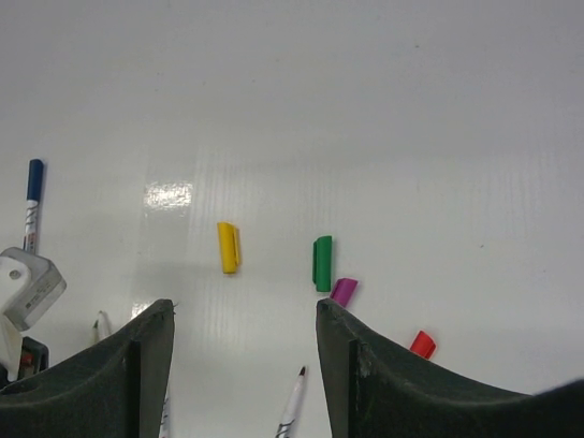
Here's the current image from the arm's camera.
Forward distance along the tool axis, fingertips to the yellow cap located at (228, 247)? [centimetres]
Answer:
14.1
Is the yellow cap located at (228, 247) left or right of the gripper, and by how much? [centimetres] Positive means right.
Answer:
-1.4
